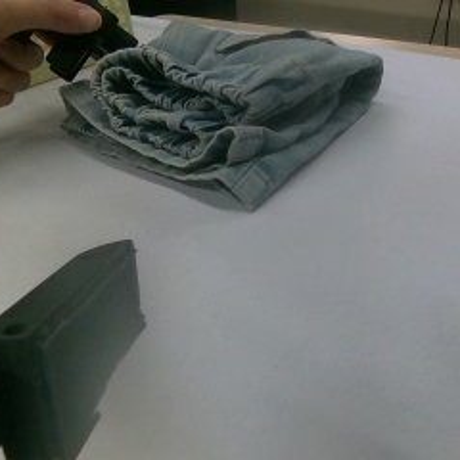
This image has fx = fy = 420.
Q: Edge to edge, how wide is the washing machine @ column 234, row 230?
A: No washing machine in view, so I can't say.
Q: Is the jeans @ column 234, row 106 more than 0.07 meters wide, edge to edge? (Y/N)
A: Y.
